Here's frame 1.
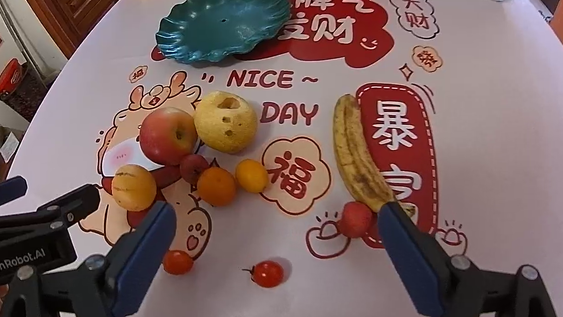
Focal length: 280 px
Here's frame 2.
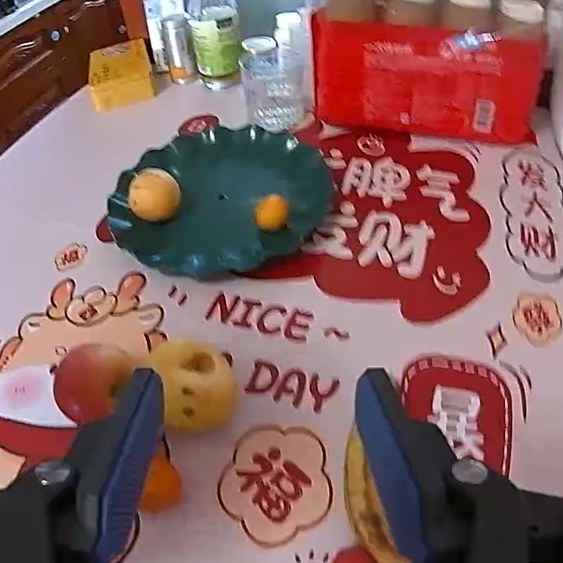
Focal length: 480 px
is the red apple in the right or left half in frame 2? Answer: left
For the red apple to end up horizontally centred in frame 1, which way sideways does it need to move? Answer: right
